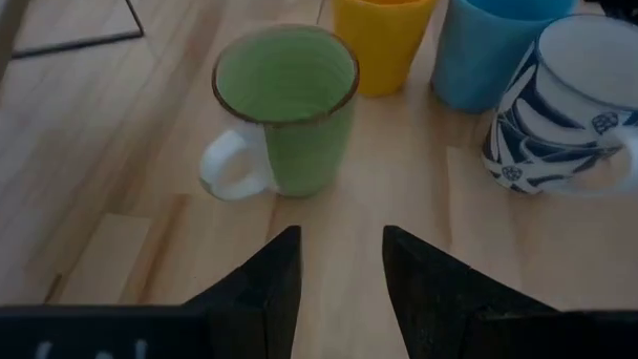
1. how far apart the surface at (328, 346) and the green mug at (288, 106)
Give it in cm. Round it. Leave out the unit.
17
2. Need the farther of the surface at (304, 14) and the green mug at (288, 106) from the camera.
surface at (304, 14)
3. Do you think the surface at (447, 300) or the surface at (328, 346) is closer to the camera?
surface at (447, 300)
